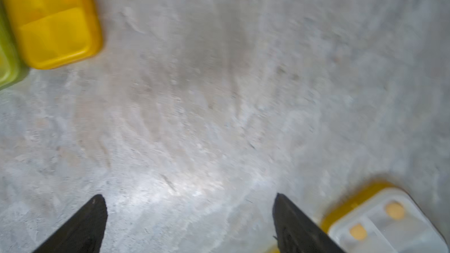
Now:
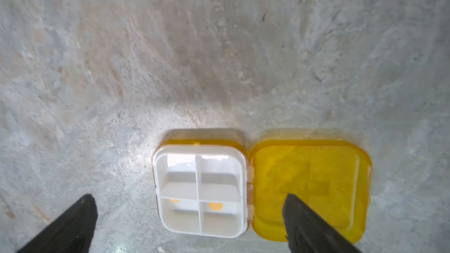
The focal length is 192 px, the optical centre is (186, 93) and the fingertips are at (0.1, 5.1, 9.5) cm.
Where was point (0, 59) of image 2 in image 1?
[5, 142]
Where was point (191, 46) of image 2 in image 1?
[161, 127]
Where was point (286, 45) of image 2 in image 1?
[228, 124]
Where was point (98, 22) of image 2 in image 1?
[90, 112]
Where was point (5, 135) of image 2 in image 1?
[4, 206]
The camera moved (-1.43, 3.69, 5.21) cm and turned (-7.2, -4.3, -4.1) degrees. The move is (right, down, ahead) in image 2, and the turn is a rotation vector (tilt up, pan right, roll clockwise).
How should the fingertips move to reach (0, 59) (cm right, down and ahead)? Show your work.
Match in image 1: (5, 142)
Lens distortion: small, but non-square pixels can throw off triangulation
Depth by eye ≈ 17.1 cm
Right of the camera = (x - centre x) * depth / focal length = (0 - 186) * 17.1 / 192 = -16.6 cm
Down from the camera = (y - centre y) * depth / focal length = (59 - 93) * 17.1 / 192 = -3.0 cm
Offset = (right, down, depth) - fingertips = (-16.6, -3.0, 17.1) - (0.1, 5.1, 9.5) = (-16.7, -8.1, 7.6) cm
Would closing now pinch that exact spot? no
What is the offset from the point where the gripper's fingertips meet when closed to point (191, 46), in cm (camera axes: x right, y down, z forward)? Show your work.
Match in image 1: (161, 127)
Lens distortion: small, but non-square pixels can throw off triangulation
Depth by eye ≈ 13.6 cm
Right of the camera ≈ 0.4 cm
Down from the camera ≈ -3.1 cm
Offset = (right, down, depth) - fingertips = (0.4, -3.1, 13.6) - (0.1, 5.1, 9.5) = (0.3, -8.2, 4.1) cm
Would closing now pinch that exact spot? no
